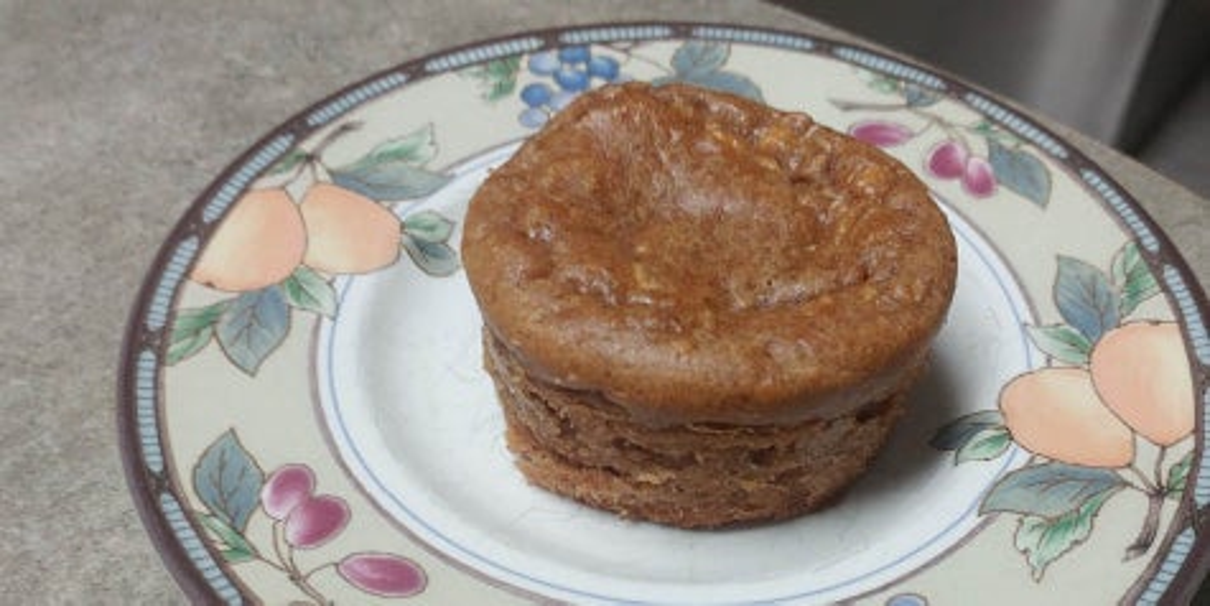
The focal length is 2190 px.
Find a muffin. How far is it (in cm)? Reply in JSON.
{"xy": [701, 304], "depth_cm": 37.1}
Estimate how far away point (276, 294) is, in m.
0.41
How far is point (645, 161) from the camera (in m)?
0.40
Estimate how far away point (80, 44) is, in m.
0.53
